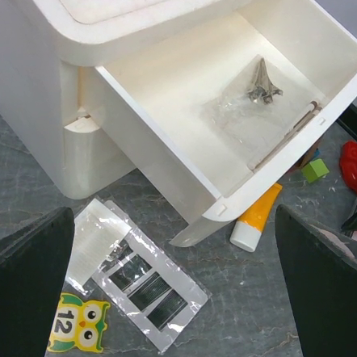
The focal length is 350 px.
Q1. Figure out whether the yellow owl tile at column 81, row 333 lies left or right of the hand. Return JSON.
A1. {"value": "left"}

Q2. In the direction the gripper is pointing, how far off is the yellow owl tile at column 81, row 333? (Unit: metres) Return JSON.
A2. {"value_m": 0.014}

